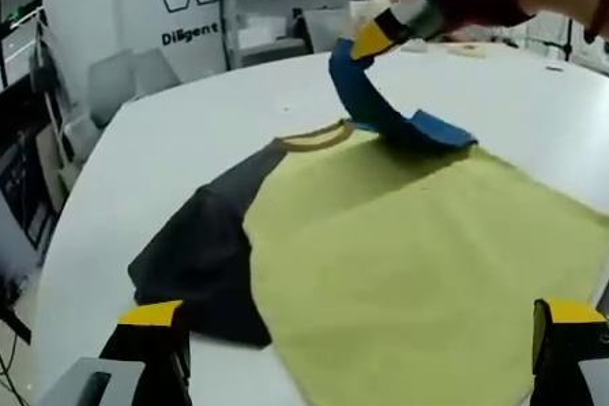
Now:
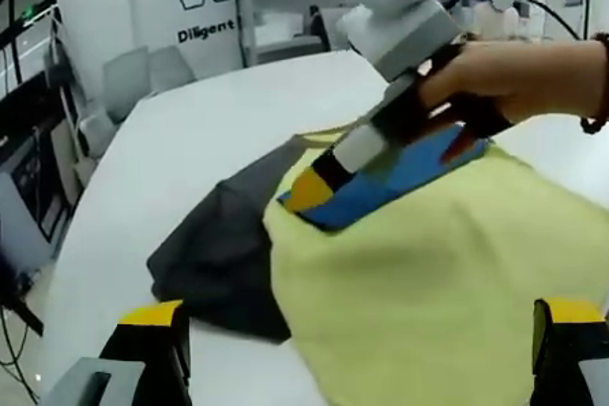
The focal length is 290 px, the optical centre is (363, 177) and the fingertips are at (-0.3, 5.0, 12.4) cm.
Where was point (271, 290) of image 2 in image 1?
[251, 296]
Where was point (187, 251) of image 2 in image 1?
[168, 257]
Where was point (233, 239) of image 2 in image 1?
[213, 244]
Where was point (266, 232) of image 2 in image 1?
[246, 237]
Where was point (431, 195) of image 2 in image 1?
[416, 197]
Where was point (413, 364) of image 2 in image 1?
[398, 368]
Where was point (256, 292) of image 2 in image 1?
[236, 297]
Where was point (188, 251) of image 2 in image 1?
[170, 257]
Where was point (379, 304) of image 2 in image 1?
[362, 307]
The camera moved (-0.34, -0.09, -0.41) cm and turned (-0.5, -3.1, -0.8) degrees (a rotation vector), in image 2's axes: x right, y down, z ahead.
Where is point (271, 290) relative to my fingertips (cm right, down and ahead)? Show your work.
In image 1: (251, 296)
Lens distortion: too large to triangulate
Estimated depth: about 21.2 cm
Right of the camera: about -7.4 cm
Down from the camera: about 9.1 cm
From the fingertips = (right, down, depth) - fingertips = (-7.4, 9.1, 21.2) - (-0.3, 5.0, 12.4) = (-7.1, 4.1, 8.8) cm
Between the fingers? no
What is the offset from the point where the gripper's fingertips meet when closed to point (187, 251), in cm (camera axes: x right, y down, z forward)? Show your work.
In image 1: (168, 257)
Lens distortion: too large to triangulate
Estimated depth: about 22.9 cm
Right of the camera: about -16.5 cm
Down from the camera: about 6.9 cm
From the fingertips = (right, down, depth) - fingertips = (-16.5, 6.9, 22.9) - (-0.3, 5.0, 12.4) = (-16.2, 1.9, 10.5) cm
Between the fingers? no
